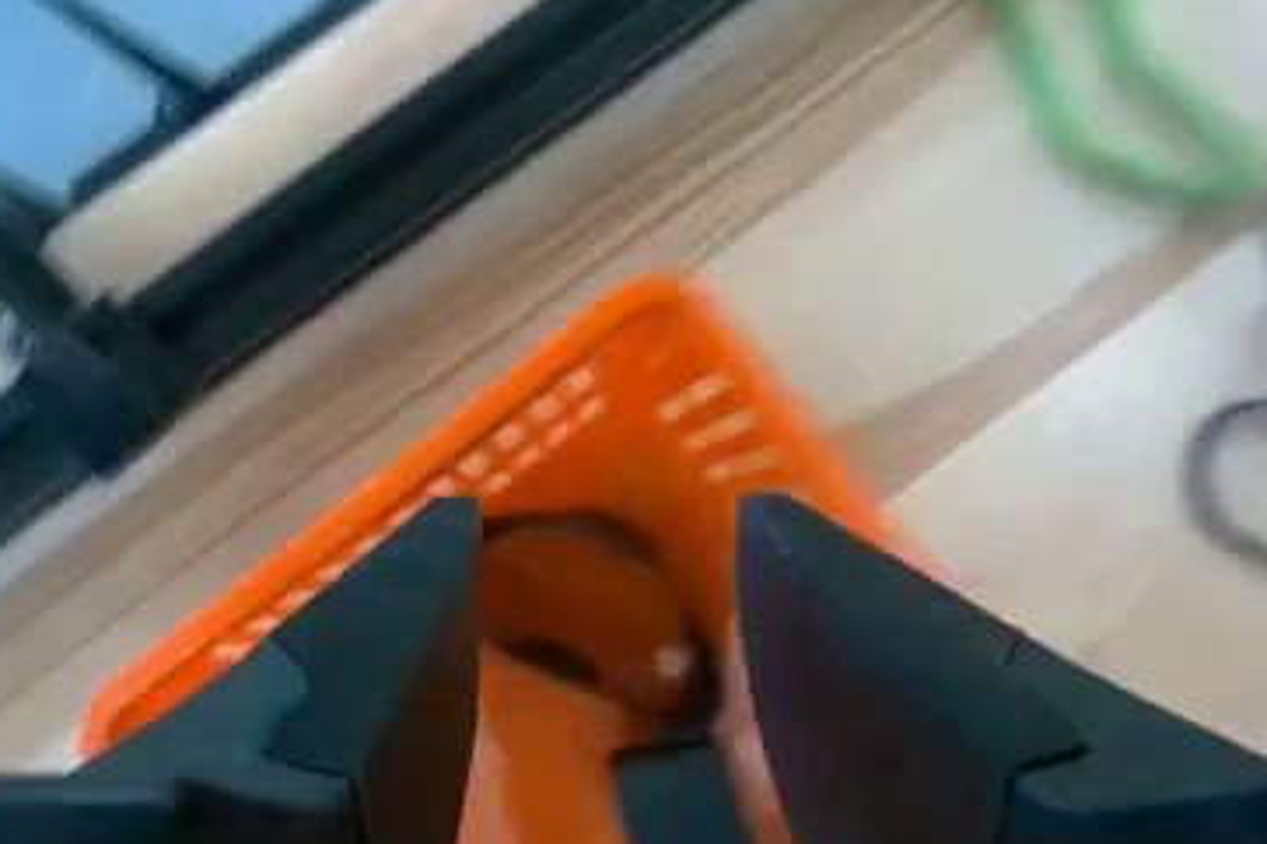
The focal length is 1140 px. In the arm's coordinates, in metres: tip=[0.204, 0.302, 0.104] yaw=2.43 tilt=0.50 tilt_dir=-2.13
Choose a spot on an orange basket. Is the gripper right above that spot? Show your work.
Orange basket: at (638, 425)
Where the gripper would land: (621, 533)
Offset right in the image: about 0.004 m
Offset up in the image: about 0.020 m
Image right, in the arm's axes = (cos(yaw), sin(yaw)) = (cos(2.43), sin(2.43)) = (-0.757, 0.653)
Image up, in the arm's axes = (-sin(yaw), cos(yaw)) = (-0.653, -0.757)
Move = offset right * image right + offset up * image up = 0.004 * (-0.757, 0.653) + 0.020 * (-0.653, -0.757) = (-0.016, -0.013) m
Target = tip + move = (0.204, 0.302) + (-0.016, -0.013) = (0.188, 0.289) m
Distance to move = sqrt((-0.016)^2 + (-0.013)^2) = 0.021 m
Lined up (within 0.02 m)? 0.021 >= 0.02, so no
